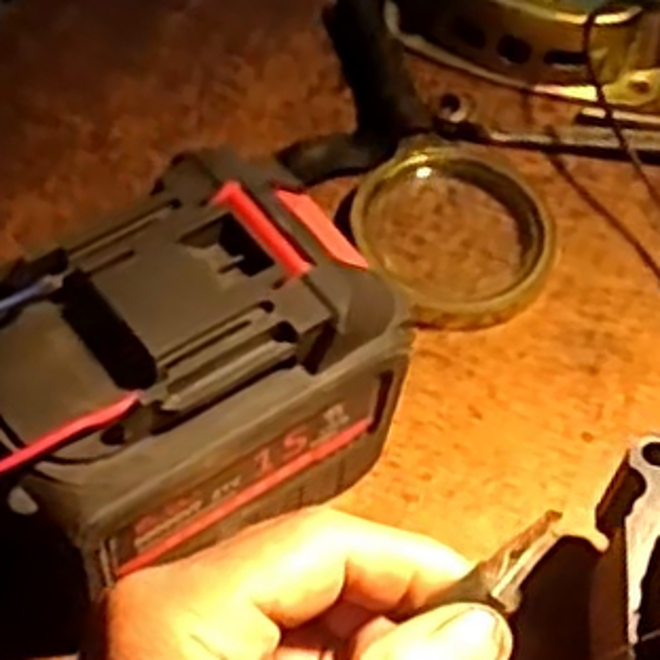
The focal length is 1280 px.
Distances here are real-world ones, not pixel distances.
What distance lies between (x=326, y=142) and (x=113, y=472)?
194mm

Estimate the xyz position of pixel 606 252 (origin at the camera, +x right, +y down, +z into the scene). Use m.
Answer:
(0.094, -0.026, 0.446)

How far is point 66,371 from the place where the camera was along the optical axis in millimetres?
314

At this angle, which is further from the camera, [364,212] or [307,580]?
[364,212]

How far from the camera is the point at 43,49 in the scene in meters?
0.481

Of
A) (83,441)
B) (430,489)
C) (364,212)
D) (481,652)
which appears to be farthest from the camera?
(364,212)

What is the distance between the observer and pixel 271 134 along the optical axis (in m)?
0.471

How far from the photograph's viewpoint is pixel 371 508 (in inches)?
14.85

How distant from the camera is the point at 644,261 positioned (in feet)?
1.462

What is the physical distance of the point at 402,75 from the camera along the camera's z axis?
18.26 inches

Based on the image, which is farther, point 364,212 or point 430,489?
point 364,212

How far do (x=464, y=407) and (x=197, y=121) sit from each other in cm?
14.8

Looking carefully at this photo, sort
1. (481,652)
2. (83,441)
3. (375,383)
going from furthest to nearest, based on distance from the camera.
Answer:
1. (375,383)
2. (83,441)
3. (481,652)

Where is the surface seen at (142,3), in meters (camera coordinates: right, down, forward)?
(-0.071, -0.122, 0.500)

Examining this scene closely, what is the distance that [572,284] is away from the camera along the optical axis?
0.436 m

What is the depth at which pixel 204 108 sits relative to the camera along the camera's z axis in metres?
0.470

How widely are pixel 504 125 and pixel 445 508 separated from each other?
0.157m

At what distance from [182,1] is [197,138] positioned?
0.071m

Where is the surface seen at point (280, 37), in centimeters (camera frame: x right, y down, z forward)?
(-1.9, -10.8, 49.3)

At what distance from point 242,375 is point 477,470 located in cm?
11.0

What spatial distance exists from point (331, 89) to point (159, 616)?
26.5cm

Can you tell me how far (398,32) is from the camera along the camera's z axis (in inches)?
19.66

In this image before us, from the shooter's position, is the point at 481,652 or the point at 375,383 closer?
the point at 481,652
